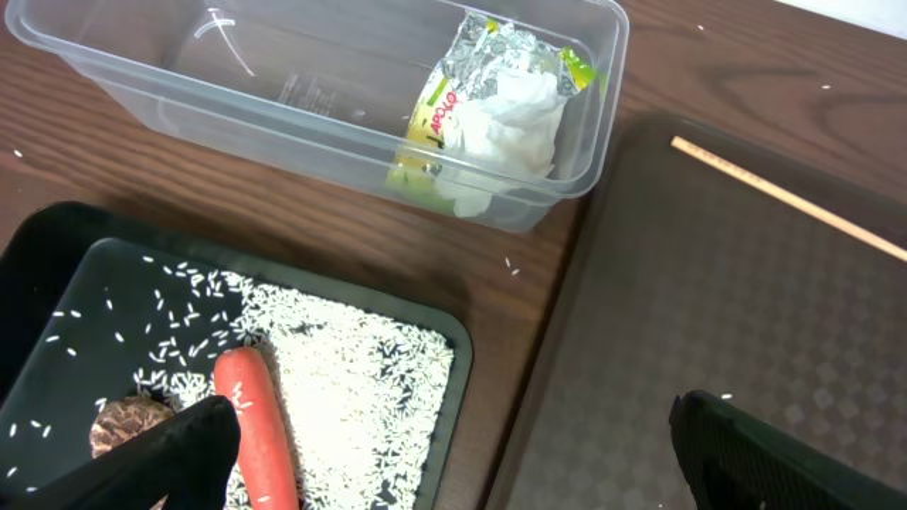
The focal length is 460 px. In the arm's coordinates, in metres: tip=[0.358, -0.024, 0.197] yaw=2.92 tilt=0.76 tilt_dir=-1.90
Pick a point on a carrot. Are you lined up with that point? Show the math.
Carrot: at (241, 370)
Spot straight below the gripper: (420, 405)
Error right in the picture ~ -0.101 m
Error up in the picture ~ 0.018 m
Picture right, in the arm's axes = (cos(yaw), sin(yaw)) = (cos(2.92), sin(2.92)) = (-0.976, 0.220)
Picture up, in the arm's axes = (-sin(yaw), cos(yaw)) = (-0.220, -0.976)
Move = error right * picture right + error up * picture up = -0.101 * (-0.976, 0.220) + 0.018 * (-0.220, -0.976) = (0.095, -0.040) m
Target = tip + move = (0.358, -0.024) + (0.095, -0.040) = (0.453, -0.064) m
Distance to move = sqrt(0.095**2 + (-0.040)**2) = 0.103 m
Lined up (within 0.02 m)? 0.103 >= 0.02, so no
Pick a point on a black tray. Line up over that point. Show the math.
Black tray: at (74, 267)
Spot straight below the gripper: (420, 405)
Error right in the picture ~ -0.223 m
Error up in the picture ~ 0.082 m
Picture right, in the arm's axes = (cos(yaw), sin(yaw)) = (cos(2.92), sin(2.92)) = (-0.976, 0.220)
Picture up, in the arm's axes = (-sin(yaw), cos(yaw)) = (-0.220, -0.976)
Move = error right * picture right + error up * picture up = -0.223 * (-0.976, 0.220) + 0.082 * (-0.220, -0.976) = (0.200, -0.129) m
Target = tip + move = (0.358, -0.024) + (0.200, -0.129) = (0.558, -0.153) m
Distance to move = sqrt(0.200**2 + (-0.129)**2) = 0.238 m
Lined up already (within 0.02 m)? 0.238 >= 0.02, so no
